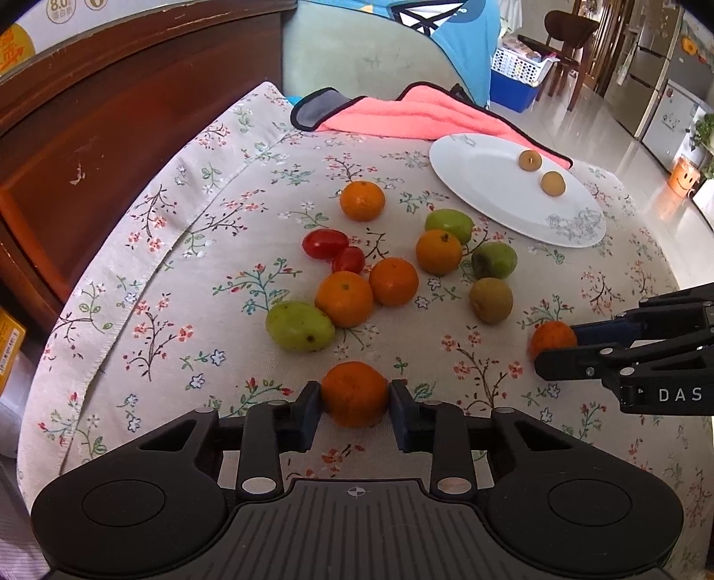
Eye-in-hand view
**Question:** Using a camera-centered coordinate system with x forward, y left, z up, where is the tangerine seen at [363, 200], in centimeters?
**Answer:** (23.6, -0.4, 8.0)

